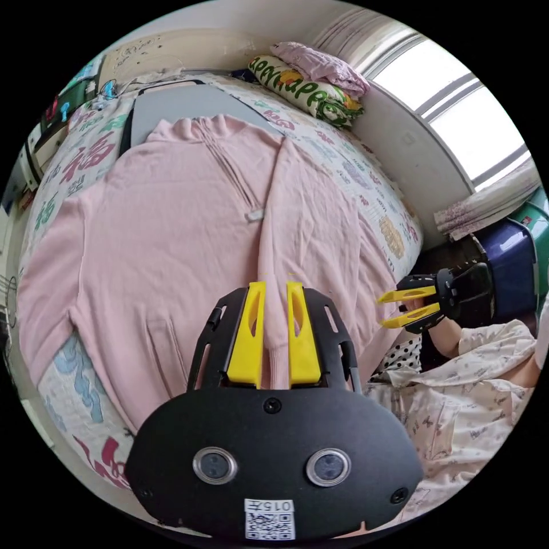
Question: Please estimate how far the patterned bedsheet located at <372, 189> lies from the pink long sleeve located at <171, 229>. Report lengths in meters.
Answer: around 0.939 m

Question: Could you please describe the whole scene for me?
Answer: A pink zip-up garment with long sleeves is spread out on a bed with a colourful patterned cover, and a black gripper with yellow fingers is over one of its sleeves. A second gripper with yellow fingers is on the right, near a person in light patterned clothing. Pillows or folded bedding lie at the far end of the bed, beside a bright window with a curtain.

Question: Of the two, the patterned bedsheet located at <372, 189> and the pink long sleeve located at <171, 229>, which one is farther back?
Answer: the patterned bedsheet

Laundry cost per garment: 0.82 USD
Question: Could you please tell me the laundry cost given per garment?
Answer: 0.82 USD

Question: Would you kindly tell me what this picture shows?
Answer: It shows a fisheye view of a pink garment laid out on a patterned bed, with two black and yellow grippers working near it.

